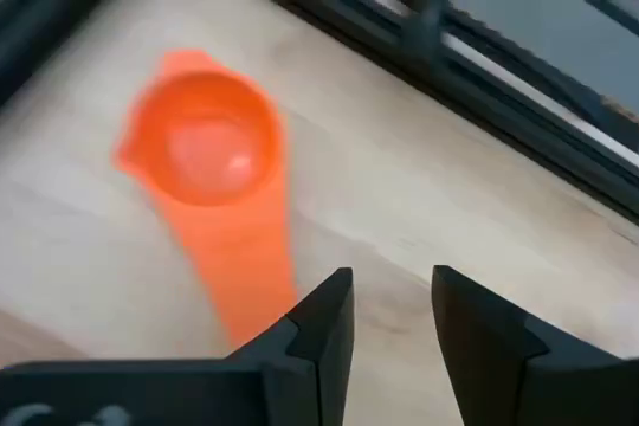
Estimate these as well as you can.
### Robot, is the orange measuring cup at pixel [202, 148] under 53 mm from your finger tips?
No

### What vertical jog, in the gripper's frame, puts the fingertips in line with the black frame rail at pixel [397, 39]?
You need 74 mm up.

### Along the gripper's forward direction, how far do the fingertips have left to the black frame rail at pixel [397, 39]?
It's 121 mm.

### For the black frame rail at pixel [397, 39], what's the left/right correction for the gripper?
Approximately 10 mm to the right.

